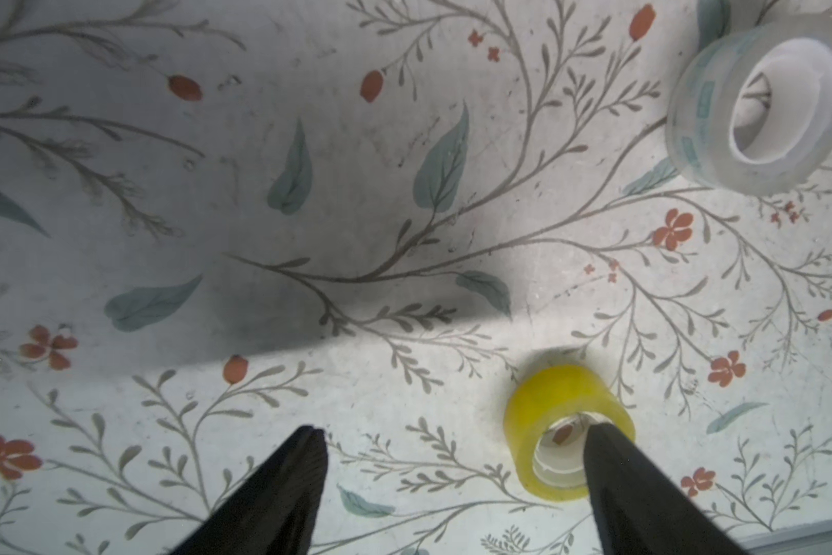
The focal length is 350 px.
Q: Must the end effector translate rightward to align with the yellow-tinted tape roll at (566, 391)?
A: Yes
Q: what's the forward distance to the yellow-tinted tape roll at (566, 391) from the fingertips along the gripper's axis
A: About 3.0 centimeters
